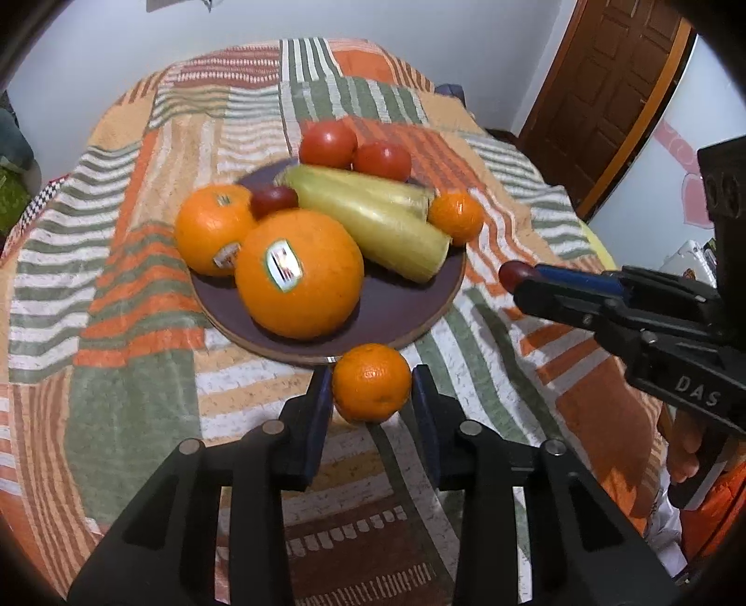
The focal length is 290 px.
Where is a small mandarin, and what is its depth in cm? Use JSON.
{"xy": [372, 382], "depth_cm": 10.6}
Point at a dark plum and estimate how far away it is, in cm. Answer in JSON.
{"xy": [273, 199], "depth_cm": 14.0}
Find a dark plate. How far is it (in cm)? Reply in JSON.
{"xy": [401, 303], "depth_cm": 17.3}
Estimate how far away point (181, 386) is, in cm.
12.3
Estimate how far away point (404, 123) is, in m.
0.347
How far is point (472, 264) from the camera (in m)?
0.206
